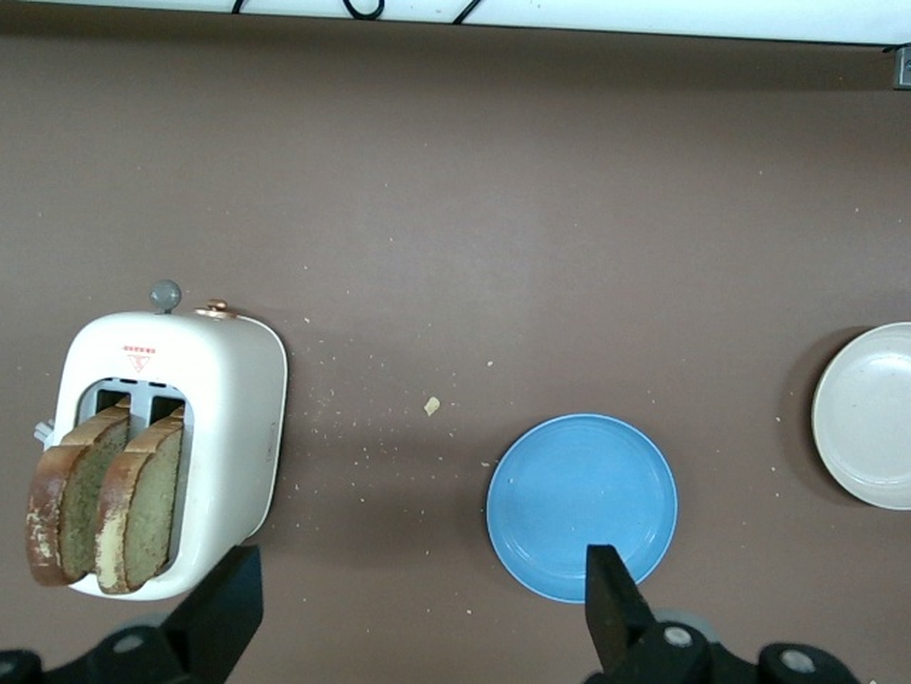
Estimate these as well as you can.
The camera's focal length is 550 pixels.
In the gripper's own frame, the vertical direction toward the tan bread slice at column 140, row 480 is down.
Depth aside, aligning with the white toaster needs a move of 180 mm to the left and 31 mm up.
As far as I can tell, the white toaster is 416 mm from the camera.
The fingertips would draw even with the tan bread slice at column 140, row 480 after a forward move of 188 mm.
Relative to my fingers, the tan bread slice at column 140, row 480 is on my left.
